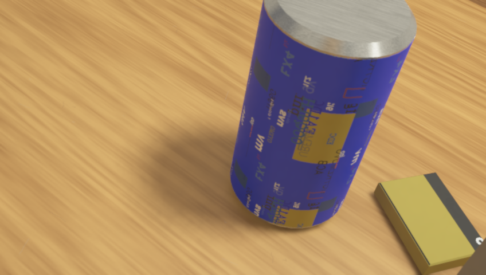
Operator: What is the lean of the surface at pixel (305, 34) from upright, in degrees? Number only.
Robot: 45
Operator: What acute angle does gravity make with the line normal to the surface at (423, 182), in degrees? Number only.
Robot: 0
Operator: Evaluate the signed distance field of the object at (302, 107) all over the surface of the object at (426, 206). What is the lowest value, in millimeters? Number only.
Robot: 18
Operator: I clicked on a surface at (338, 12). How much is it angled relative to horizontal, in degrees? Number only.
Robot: 0
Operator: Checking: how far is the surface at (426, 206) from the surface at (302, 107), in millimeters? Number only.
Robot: 117
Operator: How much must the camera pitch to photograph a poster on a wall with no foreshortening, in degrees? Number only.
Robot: 45
